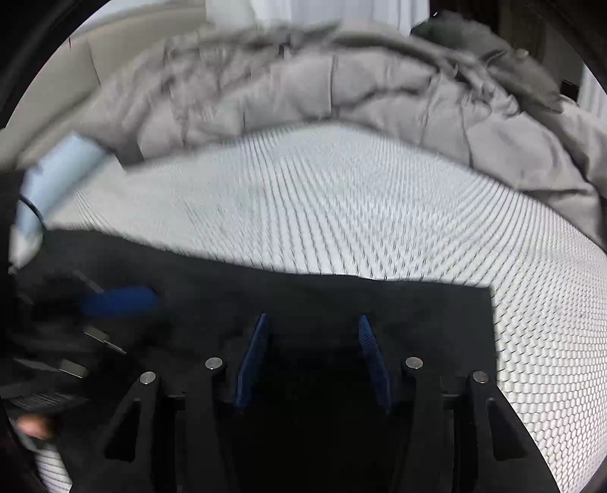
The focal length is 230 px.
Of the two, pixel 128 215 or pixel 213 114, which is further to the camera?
pixel 213 114

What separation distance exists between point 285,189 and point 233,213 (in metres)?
0.060

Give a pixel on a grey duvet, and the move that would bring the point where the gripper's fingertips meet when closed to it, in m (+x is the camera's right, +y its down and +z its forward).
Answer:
(342, 94), offset (0.049, -0.307, 0.178)

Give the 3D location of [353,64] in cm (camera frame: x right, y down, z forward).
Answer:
(7.2, -33.2, 28.4)

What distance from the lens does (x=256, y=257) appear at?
18.0cm

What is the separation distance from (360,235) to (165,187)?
0.270 meters

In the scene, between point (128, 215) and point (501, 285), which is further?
point (128, 215)

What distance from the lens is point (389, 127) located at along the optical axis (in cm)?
29.8

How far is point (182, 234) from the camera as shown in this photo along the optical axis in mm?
203

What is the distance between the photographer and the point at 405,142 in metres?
0.292

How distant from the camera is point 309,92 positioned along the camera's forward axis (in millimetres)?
312

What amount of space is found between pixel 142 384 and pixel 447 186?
312 mm

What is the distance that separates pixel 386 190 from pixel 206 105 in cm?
35.8

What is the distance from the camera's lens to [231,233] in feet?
0.653

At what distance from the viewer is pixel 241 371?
0.077 meters

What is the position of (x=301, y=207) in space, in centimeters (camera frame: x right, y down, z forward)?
(-0.9, -4.9, 21.6)

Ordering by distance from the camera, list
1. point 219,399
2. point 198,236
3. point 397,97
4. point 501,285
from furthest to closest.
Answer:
1. point 397,97
2. point 198,236
3. point 501,285
4. point 219,399

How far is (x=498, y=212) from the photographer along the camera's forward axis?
202 mm
